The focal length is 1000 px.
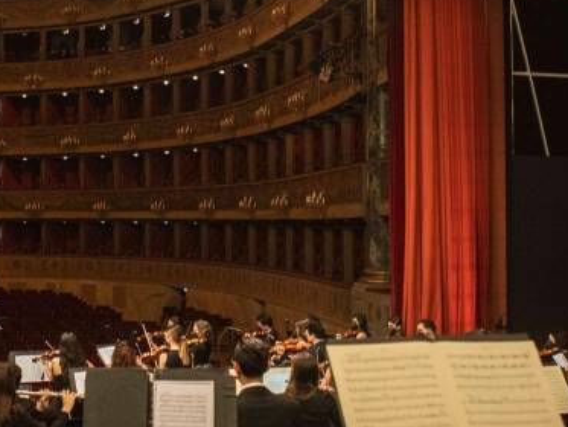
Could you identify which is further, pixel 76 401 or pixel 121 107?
pixel 121 107

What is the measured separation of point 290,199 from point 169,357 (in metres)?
8.70

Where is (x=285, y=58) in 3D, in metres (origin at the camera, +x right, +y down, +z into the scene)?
(0.00, -3.36, 21.84)

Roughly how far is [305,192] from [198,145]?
586 cm

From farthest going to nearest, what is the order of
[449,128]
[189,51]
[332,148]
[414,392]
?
[189,51] > [332,148] > [449,128] > [414,392]

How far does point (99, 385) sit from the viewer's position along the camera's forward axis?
5.27 meters

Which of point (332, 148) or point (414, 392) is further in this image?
point (332, 148)

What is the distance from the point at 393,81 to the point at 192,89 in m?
13.9

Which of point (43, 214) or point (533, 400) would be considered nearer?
point (533, 400)

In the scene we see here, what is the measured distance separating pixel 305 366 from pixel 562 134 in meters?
7.09

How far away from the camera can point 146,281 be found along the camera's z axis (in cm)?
2587

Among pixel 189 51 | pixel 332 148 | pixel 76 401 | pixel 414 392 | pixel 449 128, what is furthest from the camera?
pixel 189 51

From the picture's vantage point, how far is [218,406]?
579 centimetres

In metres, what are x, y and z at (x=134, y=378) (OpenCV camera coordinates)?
(-0.81, 0.89, 5.32)

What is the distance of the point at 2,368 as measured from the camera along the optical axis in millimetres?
6276

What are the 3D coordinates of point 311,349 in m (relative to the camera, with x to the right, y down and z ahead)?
(0.25, 1.33, 9.80)

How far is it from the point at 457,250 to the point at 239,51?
11.1 meters

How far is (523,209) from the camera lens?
42.4 ft

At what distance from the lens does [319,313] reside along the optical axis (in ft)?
60.7

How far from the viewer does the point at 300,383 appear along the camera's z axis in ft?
23.9

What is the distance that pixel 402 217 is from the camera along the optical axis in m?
12.5

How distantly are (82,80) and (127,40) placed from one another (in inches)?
67.5

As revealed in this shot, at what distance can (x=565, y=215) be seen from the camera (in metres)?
13.1
